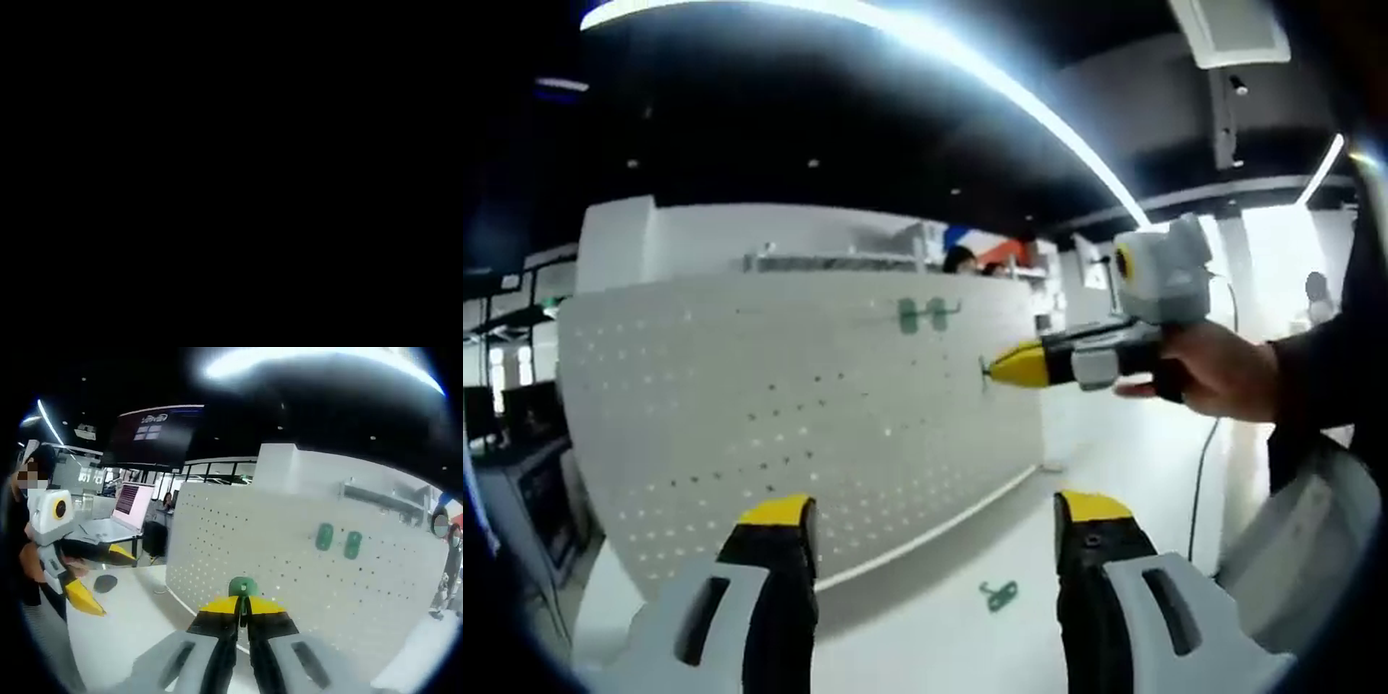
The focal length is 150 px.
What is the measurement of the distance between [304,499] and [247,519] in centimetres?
11.6

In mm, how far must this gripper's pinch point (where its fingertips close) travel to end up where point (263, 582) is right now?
160

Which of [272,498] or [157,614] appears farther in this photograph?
[157,614]

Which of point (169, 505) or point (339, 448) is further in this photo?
point (169, 505)

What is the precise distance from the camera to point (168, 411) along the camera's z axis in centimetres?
53.5

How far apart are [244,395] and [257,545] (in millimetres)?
2424

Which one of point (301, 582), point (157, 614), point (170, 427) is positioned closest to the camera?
point (301, 582)

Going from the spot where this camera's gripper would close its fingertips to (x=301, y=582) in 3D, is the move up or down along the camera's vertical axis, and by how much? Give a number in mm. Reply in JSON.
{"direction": "down", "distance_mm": 44}

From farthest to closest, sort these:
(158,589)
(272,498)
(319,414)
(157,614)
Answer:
1. (319,414)
2. (158,589)
3. (157,614)
4. (272,498)

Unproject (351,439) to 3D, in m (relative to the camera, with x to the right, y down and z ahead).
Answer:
(1.766, -1.345, 1.679)

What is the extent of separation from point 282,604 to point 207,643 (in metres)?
0.24

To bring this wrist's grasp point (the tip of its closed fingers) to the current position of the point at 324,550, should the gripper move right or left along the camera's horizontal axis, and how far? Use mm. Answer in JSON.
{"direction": "right", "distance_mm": 125}

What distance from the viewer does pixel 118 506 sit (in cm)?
68.5

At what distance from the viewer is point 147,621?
28.1cm

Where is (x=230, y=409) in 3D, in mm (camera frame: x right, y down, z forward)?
(-157, -1968, 2104)

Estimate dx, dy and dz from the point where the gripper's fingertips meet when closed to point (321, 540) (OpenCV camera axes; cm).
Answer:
(12.0, -2.9, 9.5)

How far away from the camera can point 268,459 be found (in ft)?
9.21

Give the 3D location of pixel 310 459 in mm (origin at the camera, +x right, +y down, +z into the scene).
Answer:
(1323, -1206, 2482)

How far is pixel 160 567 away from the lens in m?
0.60

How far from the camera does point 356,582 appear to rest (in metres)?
0.18

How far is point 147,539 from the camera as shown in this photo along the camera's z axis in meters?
2.37

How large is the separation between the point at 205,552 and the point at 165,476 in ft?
20.28

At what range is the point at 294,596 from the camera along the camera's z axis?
23.8 cm

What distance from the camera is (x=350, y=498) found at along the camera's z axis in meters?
1.97

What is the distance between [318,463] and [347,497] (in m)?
0.84

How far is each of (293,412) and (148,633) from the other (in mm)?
2673

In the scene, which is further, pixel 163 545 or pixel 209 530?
pixel 163 545
